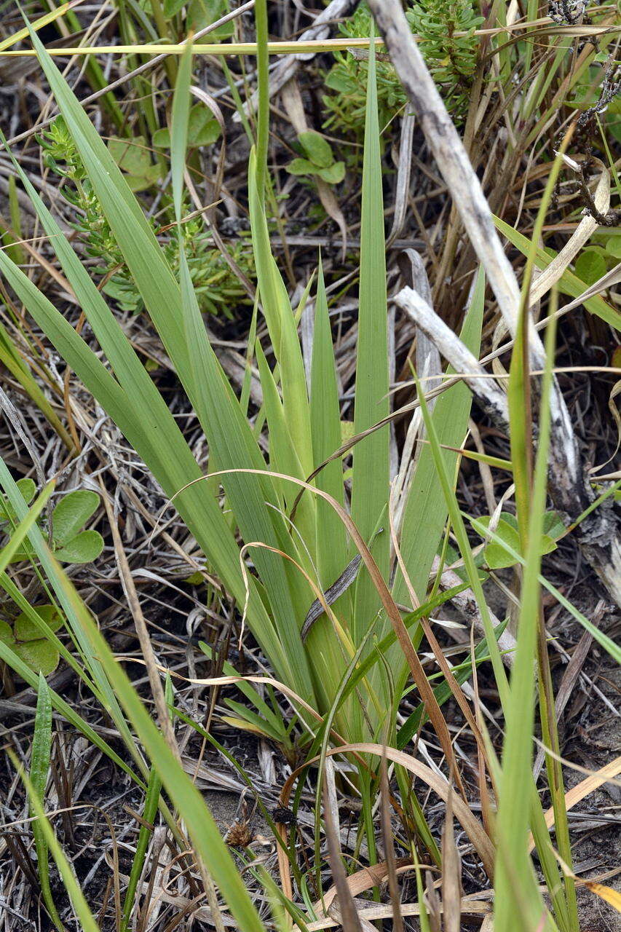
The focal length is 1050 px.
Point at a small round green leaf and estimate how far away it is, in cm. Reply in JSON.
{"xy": [73, 513], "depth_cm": 45.2}
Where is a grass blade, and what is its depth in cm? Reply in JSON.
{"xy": [370, 365], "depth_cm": 37.9}
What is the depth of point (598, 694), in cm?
43.4
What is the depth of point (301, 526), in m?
0.385
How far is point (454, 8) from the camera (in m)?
0.428
